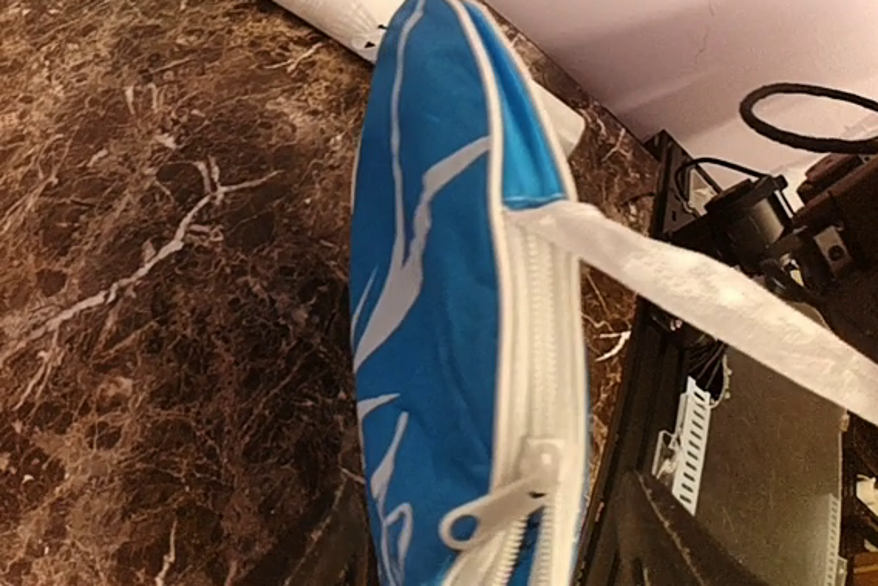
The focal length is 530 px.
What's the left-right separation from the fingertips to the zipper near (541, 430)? 0.010 meters right.
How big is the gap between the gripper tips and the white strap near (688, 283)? About 0.061 meters.
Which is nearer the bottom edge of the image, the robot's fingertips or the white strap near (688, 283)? The robot's fingertips.
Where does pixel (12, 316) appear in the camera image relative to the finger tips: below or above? Above.
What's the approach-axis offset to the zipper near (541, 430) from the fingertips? About 0.015 meters.
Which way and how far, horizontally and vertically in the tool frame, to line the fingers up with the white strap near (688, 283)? 0.042 meters right, then 0.031 meters up.
